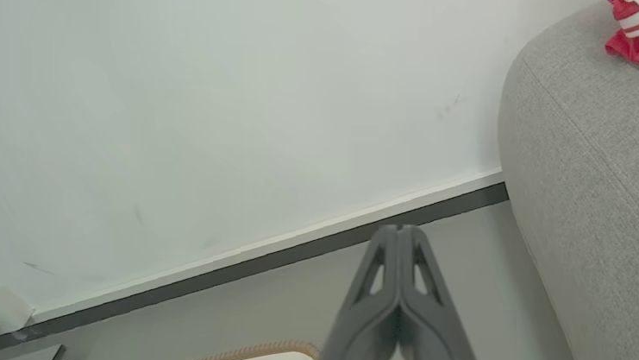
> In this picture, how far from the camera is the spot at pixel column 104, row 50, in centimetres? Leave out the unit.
64
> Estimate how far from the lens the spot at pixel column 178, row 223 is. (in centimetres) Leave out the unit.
82
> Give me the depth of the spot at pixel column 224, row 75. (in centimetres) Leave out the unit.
65
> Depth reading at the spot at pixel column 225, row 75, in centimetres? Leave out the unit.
65
